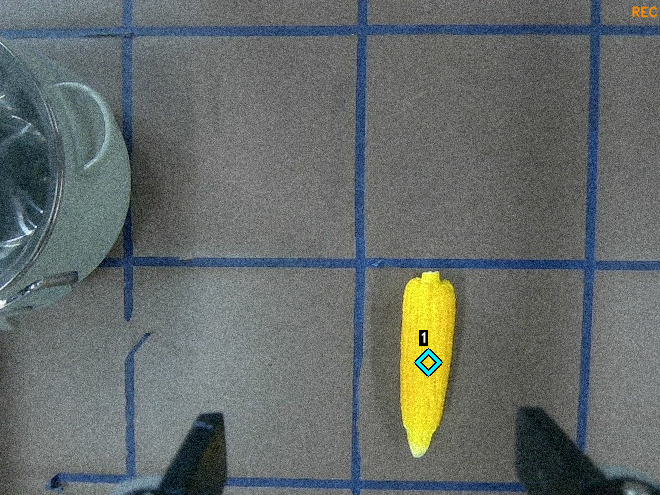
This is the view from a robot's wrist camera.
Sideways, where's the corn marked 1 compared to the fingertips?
0.078 m right
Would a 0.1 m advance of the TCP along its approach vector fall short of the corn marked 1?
yes
